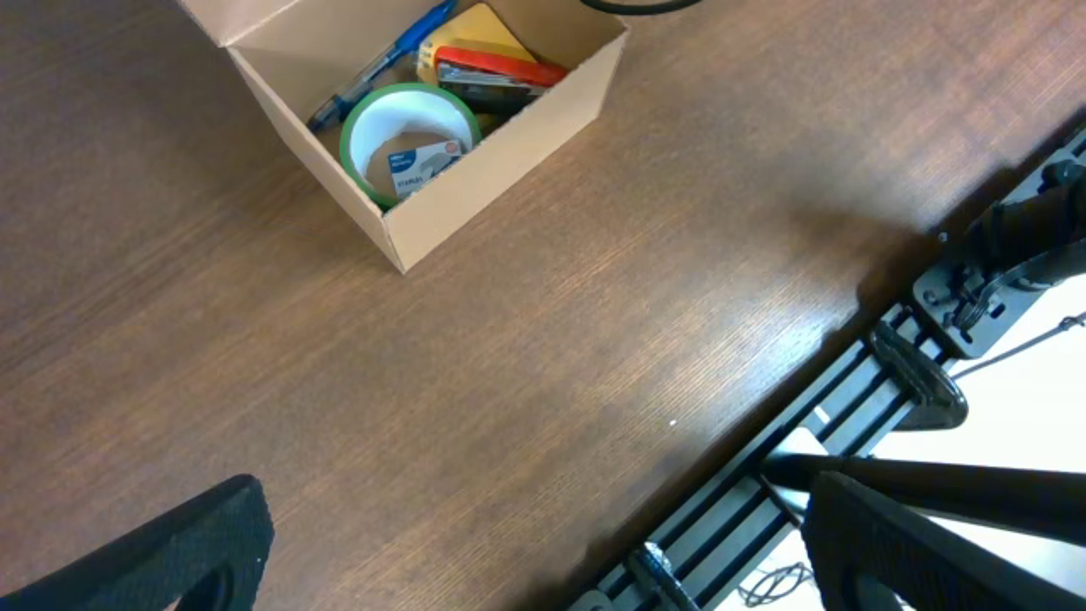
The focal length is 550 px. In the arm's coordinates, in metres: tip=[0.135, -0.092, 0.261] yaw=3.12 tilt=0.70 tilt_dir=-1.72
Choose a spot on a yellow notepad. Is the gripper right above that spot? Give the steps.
Yellow notepad: pixel (477, 33)
Where the gripper would land: (495, 456)
Offset right in the image: about -0.025 m
Offset up in the image: about 0.308 m
Image right, in the arm's axes = (cos(yaw), sin(yaw)) = (cos(3.12), sin(3.12)) = (-1.000, 0.022)
Image up, in the arm's axes = (-sin(yaw), cos(yaw)) = (-0.022, -1.000)
Move = offset right * image right + offset up * image up = -0.025 * (-1.000, 0.022) + 0.308 * (-0.022, -1.000) = (0.018, -0.309) m
Goal = tip + move = (0.135, -0.092) + (0.018, -0.309) = (0.153, -0.401) m
Length of the move = sqrt(0.018^2 + (-0.309)^2) = 0.310 m
Lined up (within 0.02 m)? 0.310 >= 0.02, so no
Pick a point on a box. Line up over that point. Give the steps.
Box: pixel (299, 43)
Where the gripper would land: (495, 456)
Offset right in the image: about -0.129 m
Offset up in the image: about 0.243 m
Image right, in the arm's axes = (cos(yaw), sin(yaw)) = (cos(3.12), sin(3.12)) = (-1.000, 0.022)
Image up, in the arm's axes = (-sin(yaw), cos(yaw)) = (-0.022, -1.000)
Move = offset right * image right + offset up * image up = -0.129 * (-1.000, 0.022) + 0.243 * (-0.022, -1.000) = (0.124, -0.246) m
Goal = tip + move = (0.135, -0.092) + (0.124, -0.246) = (0.259, -0.338) m
Length of the move = sqrt(0.124^2 + (-0.246)^2) = 0.275 m
Lined up to begin with (within 0.02 m)? 0.275 >= 0.02, so no
